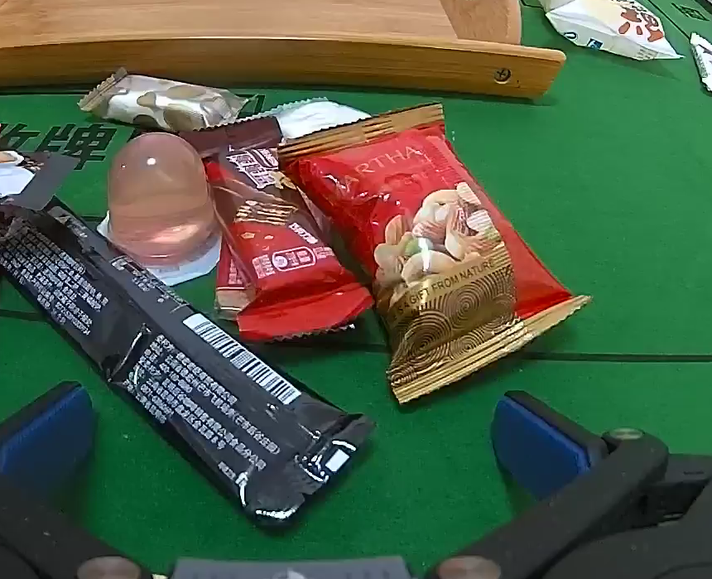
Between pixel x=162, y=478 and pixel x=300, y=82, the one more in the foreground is pixel x=162, y=478.
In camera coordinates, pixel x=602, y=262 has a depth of 21 centimetres.
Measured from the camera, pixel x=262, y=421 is 14 centimetres away.
